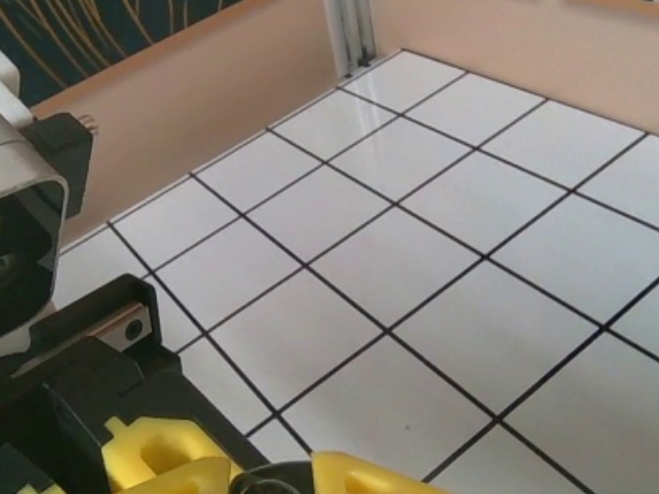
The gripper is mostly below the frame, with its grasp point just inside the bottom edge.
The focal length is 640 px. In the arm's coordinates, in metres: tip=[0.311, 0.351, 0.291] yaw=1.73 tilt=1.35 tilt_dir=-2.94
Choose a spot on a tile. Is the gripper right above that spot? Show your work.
Tile: pixel (617, 418)
Spot straight below the gripper: (270, 490)
Gap right in the picture ~ 0.152 m
Gap up in the picture ~ 0.175 m
Picture right, in the arm's axes = (cos(yaw), sin(yaw)) = (cos(1.73), sin(1.73)) = (-0.159, 0.987)
Picture up, in the arm's axes = (-sin(yaw), cos(yaw)) = (-0.987, -0.159)
Move = gap right * picture right + gap up * picture up = 0.152 * (-0.159, 0.987) + 0.175 * (-0.987, -0.159) = (-0.197, 0.122) m
New position = tip + move = (0.311, 0.351) + (-0.197, 0.122) = (0.114, 0.473) m
Distance to move = sqrt((-0.197)**2 + 0.122**2) = 0.232 m
Lined up (within 0.02 m)? 0.232 >= 0.02, so no
